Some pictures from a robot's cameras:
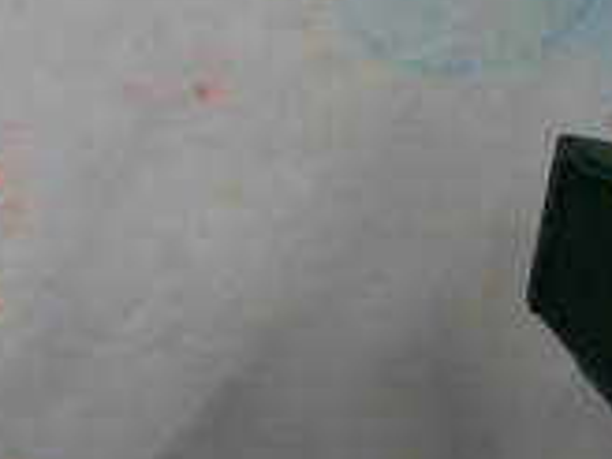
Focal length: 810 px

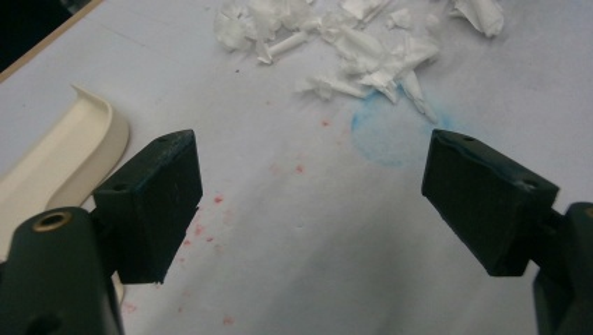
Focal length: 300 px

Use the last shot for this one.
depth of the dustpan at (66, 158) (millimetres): 215
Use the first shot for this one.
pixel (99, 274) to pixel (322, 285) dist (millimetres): 39
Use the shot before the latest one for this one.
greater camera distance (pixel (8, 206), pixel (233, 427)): pixel (8, 206)
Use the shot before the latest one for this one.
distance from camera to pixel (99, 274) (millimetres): 138
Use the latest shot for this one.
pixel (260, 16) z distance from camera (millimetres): 206
